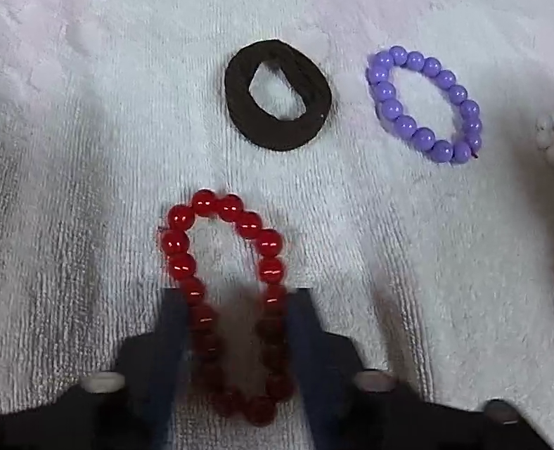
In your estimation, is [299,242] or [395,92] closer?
[299,242]

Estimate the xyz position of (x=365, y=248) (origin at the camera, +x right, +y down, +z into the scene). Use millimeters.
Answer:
(31, 8, 149)

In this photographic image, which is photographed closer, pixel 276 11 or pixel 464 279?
pixel 464 279

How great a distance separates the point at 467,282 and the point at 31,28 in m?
0.21

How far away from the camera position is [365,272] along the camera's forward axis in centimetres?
14.6

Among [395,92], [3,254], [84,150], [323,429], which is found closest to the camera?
[323,429]

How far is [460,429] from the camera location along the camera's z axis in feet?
0.24

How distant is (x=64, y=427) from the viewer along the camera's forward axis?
6.5cm

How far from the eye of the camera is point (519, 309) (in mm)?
150

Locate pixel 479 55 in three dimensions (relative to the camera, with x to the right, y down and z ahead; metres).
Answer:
(0.112, -0.088, 0.203)

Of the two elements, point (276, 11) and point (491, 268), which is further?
point (276, 11)

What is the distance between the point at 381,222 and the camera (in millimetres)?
154

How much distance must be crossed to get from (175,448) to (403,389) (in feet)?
0.23

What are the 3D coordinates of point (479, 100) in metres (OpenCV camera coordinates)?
(0.101, -0.058, 0.190)

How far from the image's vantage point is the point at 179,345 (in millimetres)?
102

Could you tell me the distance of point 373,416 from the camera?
77 mm

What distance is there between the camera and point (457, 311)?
146 millimetres

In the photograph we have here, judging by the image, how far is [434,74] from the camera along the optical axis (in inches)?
7.29

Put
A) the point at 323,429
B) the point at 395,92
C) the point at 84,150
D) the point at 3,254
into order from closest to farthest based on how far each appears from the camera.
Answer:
the point at 323,429 < the point at 3,254 < the point at 84,150 < the point at 395,92

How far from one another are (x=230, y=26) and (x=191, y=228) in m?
0.10

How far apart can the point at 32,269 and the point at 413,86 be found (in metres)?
0.17

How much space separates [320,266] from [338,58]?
0.10 meters

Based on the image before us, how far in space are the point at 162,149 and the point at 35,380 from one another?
0.09m
